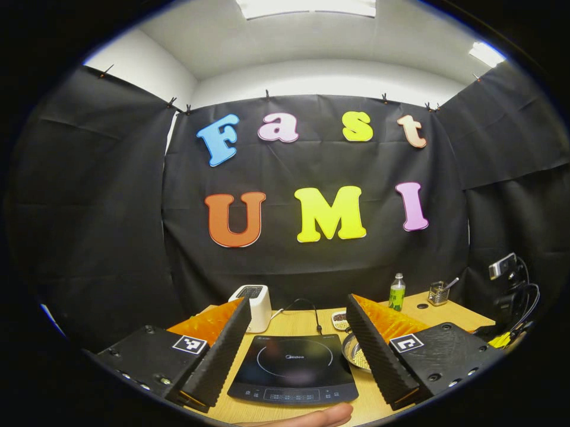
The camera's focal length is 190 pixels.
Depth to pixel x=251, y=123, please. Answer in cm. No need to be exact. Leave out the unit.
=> 97
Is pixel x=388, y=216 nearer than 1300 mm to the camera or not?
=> yes
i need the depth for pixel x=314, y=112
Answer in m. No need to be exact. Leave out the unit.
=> 0.97
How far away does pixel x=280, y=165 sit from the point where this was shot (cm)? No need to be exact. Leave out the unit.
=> 94
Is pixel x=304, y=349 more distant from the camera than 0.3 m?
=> yes
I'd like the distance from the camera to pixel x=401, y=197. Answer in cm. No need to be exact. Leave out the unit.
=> 84
